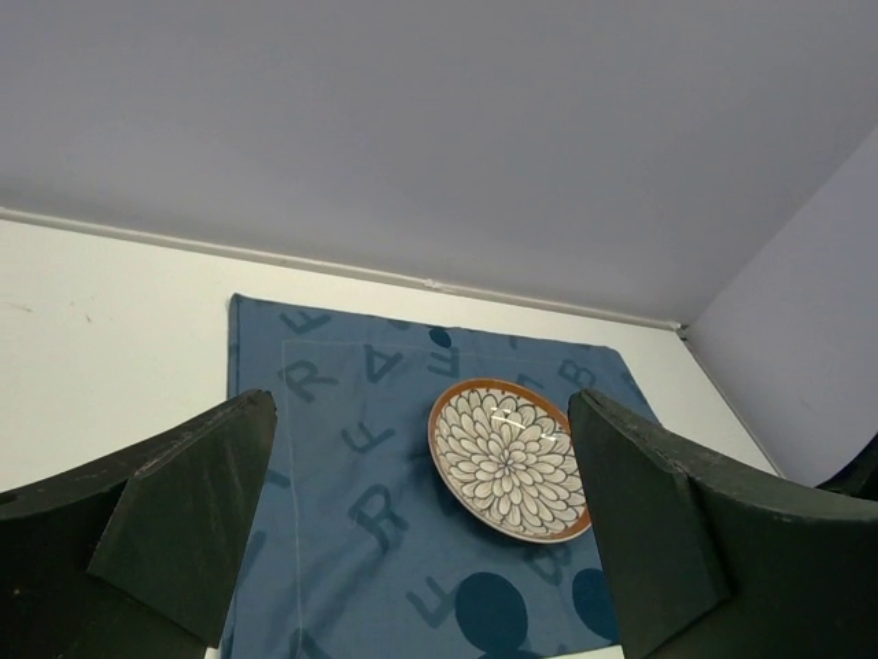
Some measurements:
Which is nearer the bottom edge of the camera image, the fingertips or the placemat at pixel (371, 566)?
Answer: The placemat at pixel (371, 566) is nearer the bottom of the camera image than the fingertips.
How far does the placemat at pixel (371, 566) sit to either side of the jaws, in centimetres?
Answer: 5.5cm left.
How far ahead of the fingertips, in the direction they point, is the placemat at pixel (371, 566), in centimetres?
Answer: 5.5cm in the pointing direction.
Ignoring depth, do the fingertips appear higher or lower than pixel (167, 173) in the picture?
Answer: In the picture, the fingertips appear lower than pixel (167, 173).
